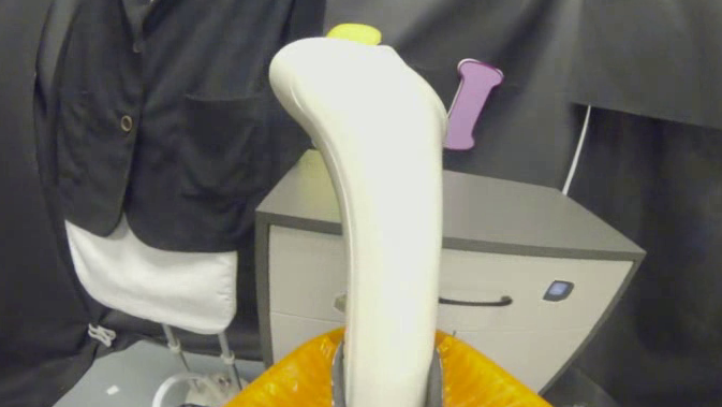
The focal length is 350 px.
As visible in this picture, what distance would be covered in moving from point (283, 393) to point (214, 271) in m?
0.420

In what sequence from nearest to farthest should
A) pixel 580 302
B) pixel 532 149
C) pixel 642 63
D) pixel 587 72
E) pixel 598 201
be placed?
pixel 580 302, pixel 642 63, pixel 587 72, pixel 598 201, pixel 532 149

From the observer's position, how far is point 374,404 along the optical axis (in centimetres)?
9.2

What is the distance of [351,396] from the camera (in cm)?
9.6

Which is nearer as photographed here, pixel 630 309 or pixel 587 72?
pixel 630 309

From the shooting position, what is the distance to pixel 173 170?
41.3 cm

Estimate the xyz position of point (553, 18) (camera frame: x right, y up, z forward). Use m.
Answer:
(0.559, 0.631, 0.766)

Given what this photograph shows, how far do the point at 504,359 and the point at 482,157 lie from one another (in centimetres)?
70.0

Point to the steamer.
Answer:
[372, 231]

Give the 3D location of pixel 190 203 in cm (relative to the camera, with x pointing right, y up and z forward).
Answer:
(-23.2, -0.2, 42.8)

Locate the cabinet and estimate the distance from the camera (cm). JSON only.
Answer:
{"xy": [534, 273], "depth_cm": 38.3}

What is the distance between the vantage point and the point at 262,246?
38.1 centimetres

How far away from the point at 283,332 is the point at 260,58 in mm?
418

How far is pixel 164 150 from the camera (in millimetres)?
403

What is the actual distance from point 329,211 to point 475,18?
0.776m

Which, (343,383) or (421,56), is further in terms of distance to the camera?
(421,56)

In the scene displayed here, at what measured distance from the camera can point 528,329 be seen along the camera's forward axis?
429 mm

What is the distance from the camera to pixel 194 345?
3.310 feet

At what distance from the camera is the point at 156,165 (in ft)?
1.338

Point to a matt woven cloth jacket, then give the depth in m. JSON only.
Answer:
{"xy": [190, 80], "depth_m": 0.382}
